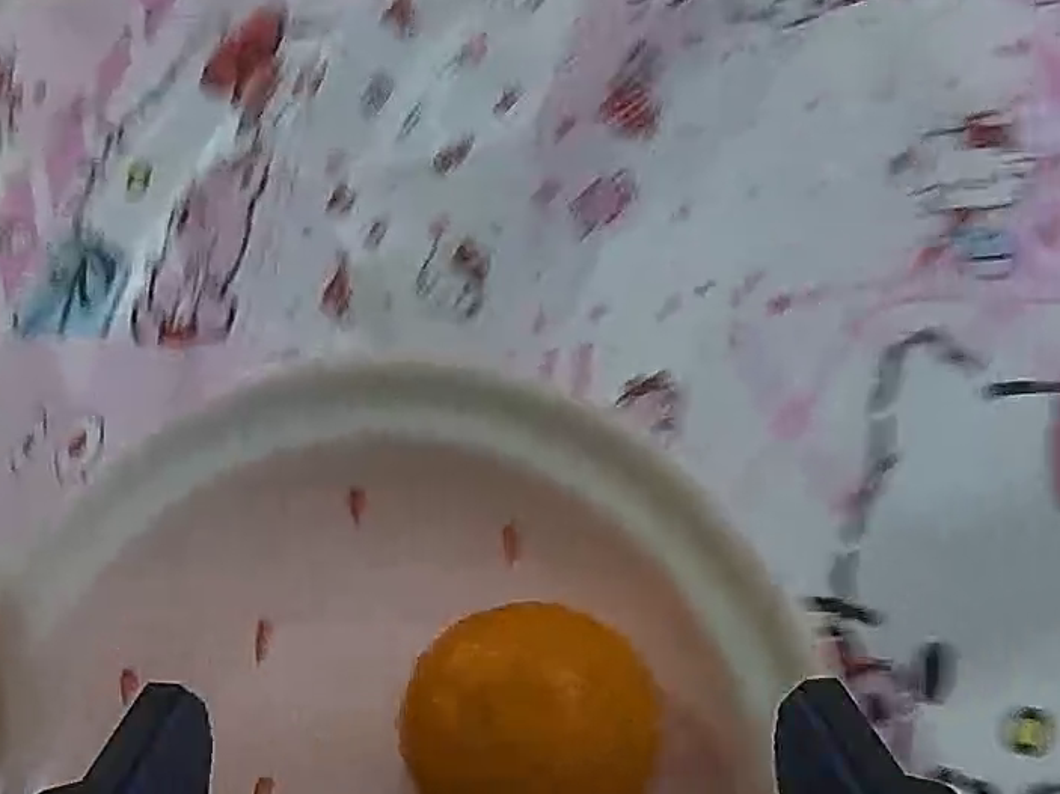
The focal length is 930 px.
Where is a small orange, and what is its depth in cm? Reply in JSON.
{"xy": [531, 735], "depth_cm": 13.2}
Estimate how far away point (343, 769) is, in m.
0.177
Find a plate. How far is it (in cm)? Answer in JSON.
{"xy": [379, 393], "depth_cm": 18.4}
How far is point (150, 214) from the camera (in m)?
0.257
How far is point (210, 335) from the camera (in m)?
0.229
